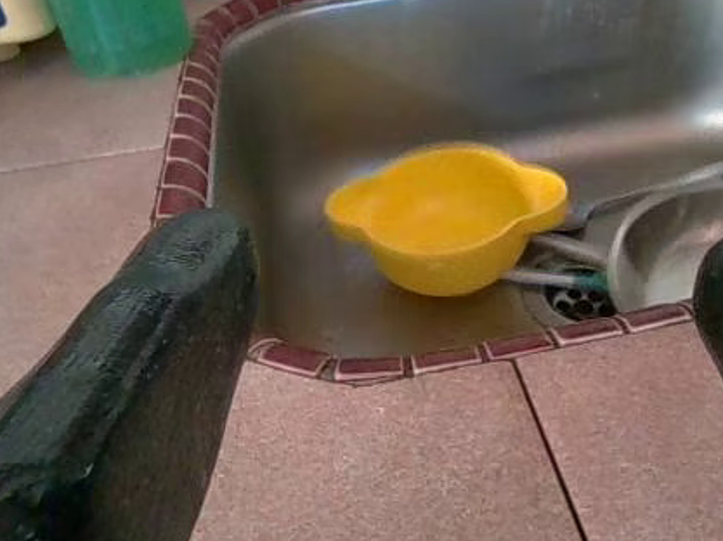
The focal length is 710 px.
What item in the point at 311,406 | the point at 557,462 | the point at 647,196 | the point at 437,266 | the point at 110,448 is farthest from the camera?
the point at 647,196

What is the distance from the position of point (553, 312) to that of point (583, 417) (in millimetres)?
253

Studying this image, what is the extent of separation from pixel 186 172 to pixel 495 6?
261mm

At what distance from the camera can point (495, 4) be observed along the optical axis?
0.439 metres

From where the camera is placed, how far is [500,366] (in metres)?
0.183

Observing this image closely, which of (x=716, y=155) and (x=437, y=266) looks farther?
(x=716, y=155)

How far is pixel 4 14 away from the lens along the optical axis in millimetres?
331

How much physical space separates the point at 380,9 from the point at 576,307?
0.737 ft

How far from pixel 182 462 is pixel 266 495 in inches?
3.53

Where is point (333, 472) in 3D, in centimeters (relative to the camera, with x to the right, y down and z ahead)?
(-0.6, 4.6, 16.5)

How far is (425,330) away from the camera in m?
0.411

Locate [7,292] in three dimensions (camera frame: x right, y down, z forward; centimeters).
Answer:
(-11.0, 0.6, 23.0)

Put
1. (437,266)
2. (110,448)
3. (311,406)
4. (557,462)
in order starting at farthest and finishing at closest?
(437,266) > (311,406) > (557,462) > (110,448)

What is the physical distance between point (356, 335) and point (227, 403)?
0.320 m

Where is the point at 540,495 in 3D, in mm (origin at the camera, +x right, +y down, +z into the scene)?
(40, 49, 154)

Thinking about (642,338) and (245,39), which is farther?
(245,39)

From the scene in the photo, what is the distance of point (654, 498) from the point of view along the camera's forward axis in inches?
5.89

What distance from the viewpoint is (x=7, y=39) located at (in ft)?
1.111

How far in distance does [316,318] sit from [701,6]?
0.338 metres

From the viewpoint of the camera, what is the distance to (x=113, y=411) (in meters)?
0.065

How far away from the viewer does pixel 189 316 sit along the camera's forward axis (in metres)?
0.078

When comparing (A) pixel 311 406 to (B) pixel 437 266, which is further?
(B) pixel 437 266

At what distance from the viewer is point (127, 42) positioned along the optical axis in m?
0.338
